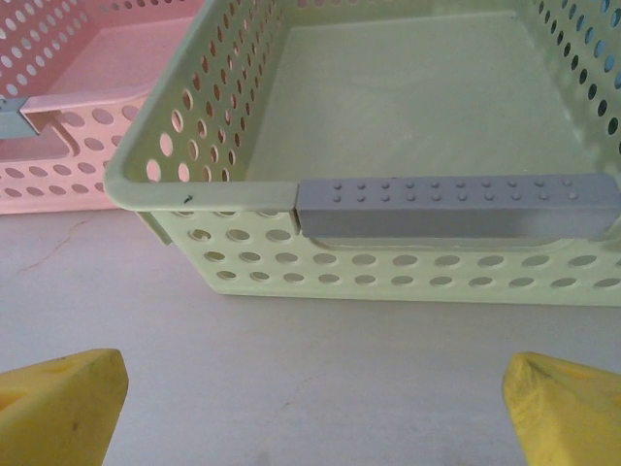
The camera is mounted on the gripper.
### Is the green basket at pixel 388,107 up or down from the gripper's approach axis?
You'd move up.

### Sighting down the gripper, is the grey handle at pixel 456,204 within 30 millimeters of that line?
No

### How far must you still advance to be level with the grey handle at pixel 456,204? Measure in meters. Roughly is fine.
Roughly 0.02 meters ahead of the tips.

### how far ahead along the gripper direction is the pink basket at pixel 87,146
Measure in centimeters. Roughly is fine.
Approximately 11 centimeters.

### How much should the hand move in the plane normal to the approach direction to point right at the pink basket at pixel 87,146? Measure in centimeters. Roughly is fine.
It's 11 centimeters left and 3 centimeters up in the gripper's frame.

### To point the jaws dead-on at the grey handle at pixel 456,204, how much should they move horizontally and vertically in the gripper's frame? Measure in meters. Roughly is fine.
In the tool frame, pointing the fingers straight at the grey handle at pixel 456,204 calls for a shift of 0.04 meters right and 0.04 meters up.

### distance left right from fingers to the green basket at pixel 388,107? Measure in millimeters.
It's 49 millimeters right.

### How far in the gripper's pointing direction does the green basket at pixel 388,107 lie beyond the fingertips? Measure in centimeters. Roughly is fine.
19 centimeters.

